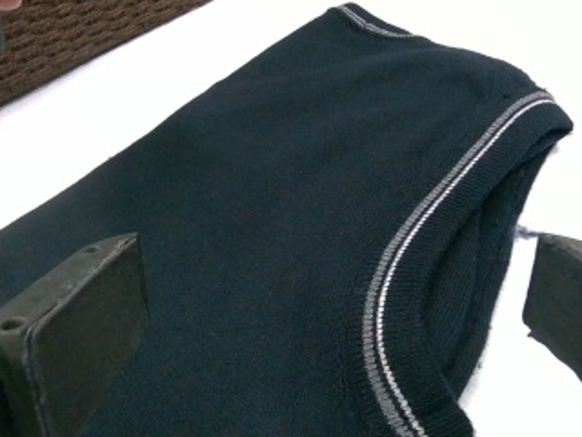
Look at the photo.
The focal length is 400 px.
How far would I have to move to get from the surface at column 333, row 321 to the surface at column 297, row 182 in a straight line? In cm, please. No need to be exact. Use a full sentence.
The vector from the surface at column 333, row 321 to the surface at column 297, row 182 has a length of 9 cm.
Along the viewing direction, how far away is the surface at column 191, row 172? In cm, please. No need to be exact. Use a full sentence.
From the viewpoint of this photo, the surface at column 191, row 172 is 25 cm away.
Work out whether the surface at column 122, row 182 or the surface at column 395, row 255 is the more distant one. Use a full sentence.
Comparing the surface at column 395, row 255 and the surface at column 122, row 182, the more distant object is the surface at column 122, row 182.
For this image, determine the depth of the surface at column 135, row 376. In cm, please. No need to be exact. Use a full sentence.
Seen from the camera, the surface at column 135, row 376 lies at a depth of 17 cm.
Which is farther from the spot the photo was taken from, the surface at column 333, row 321 or the surface at column 297, row 182? Use a full sentence.
From the camera's viewpoint, the farther of the surface at column 333, row 321 and the surface at column 297, row 182 is the surface at column 297, row 182.
what depth is the surface at column 348, row 266 at
In cm, please. No need to be exact. Use a full sentence.
Looking through the camera, the surface at column 348, row 266 is about 18 cm away.
How far from the surface at column 122, row 182 is the surface at column 348, row 266? In cm, please. No need to be exact. Use a full sentence.
The vector from the surface at column 348, row 266 to the surface at column 122, row 182 has a length of 16 cm.
What is the true 3D distance from the surface at column 395, row 255 to the surface at column 191, row 172? In cm, please. No need to be exact. Use a full sentence.
distance from the surface at column 395, row 255 to the surface at column 191, row 172 is roughly 15 cm
